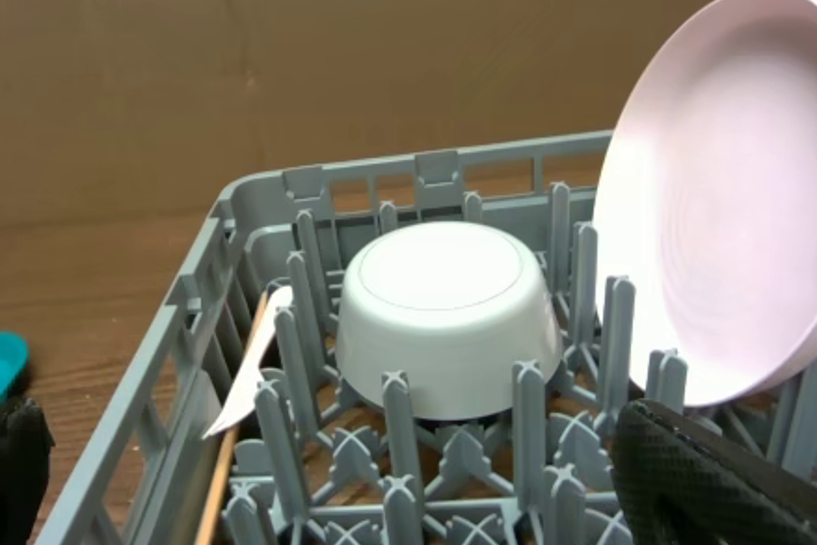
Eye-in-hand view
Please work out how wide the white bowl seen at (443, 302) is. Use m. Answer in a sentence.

A grasp on the white bowl seen at (443, 302) requires a jaw opening of about 0.102 metres.

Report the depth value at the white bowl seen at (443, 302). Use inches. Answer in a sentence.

The range from the camera to the white bowl seen at (443, 302) is 10.8 inches.

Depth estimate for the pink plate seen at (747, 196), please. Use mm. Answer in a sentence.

The camera sees the pink plate seen at (747, 196) at a depth of 264 millimetres.

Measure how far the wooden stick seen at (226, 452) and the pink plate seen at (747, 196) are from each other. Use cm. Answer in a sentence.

Measured point to point, the wooden stick seen at (226, 452) and the pink plate seen at (747, 196) are 27.1 centimetres apart.

